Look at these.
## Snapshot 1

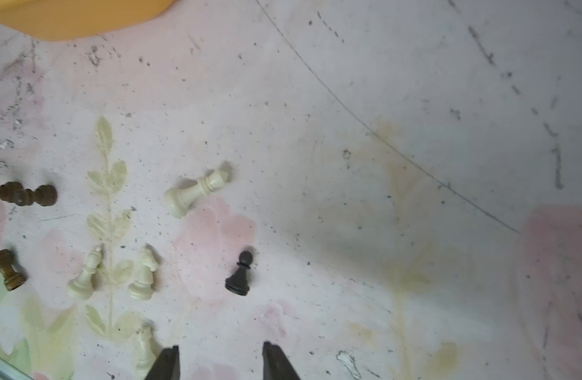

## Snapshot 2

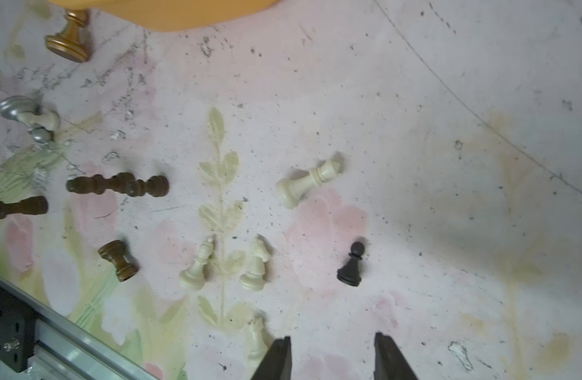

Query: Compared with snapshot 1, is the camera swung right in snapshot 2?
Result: no
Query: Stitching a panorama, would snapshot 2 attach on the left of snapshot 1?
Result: yes
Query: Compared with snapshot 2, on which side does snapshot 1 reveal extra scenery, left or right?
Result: right
